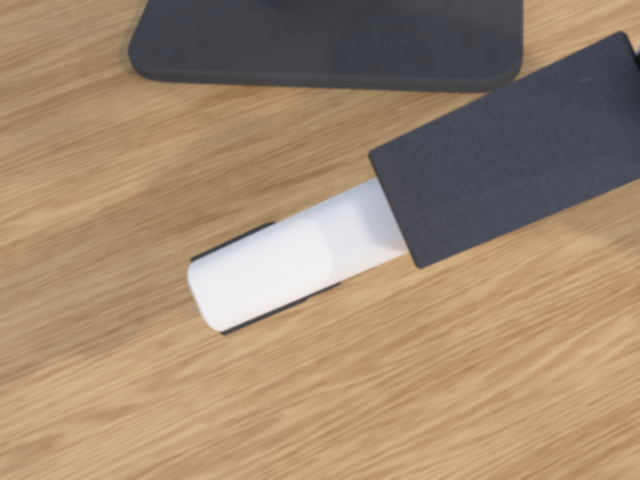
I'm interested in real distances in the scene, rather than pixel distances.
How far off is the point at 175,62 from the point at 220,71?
0.027 m

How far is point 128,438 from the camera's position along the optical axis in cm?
31.3

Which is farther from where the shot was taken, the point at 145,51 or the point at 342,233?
the point at 145,51

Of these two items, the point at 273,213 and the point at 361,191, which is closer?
the point at 361,191

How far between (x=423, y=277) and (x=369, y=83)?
12.2 centimetres

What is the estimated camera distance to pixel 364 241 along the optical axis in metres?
0.193

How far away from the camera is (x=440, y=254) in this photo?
0.176m

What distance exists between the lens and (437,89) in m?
0.414

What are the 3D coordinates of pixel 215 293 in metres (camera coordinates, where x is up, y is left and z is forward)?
(-0.014, 0.027, 0.207)

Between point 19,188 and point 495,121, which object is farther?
point 19,188

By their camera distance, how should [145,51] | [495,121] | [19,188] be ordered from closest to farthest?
[495,121]
[19,188]
[145,51]

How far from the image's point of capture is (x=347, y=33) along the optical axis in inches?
17.25

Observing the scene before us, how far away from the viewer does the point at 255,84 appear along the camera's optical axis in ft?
1.411

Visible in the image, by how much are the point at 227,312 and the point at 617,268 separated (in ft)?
0.668

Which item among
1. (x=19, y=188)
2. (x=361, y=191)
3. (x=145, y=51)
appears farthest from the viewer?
(x=145, y=51)

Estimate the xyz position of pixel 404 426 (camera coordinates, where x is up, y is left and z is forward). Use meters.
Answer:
(-0.072, -0.033, 0.307)

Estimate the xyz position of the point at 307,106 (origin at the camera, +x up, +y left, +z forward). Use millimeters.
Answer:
(71, 7, 420)

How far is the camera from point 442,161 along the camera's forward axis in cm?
17.5

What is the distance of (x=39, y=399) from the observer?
0.327 metres

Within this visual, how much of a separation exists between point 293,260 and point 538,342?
0.529ft

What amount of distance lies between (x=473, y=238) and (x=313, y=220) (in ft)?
0.140

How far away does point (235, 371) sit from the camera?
0.328 metres

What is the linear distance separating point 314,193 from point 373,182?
0.622ft
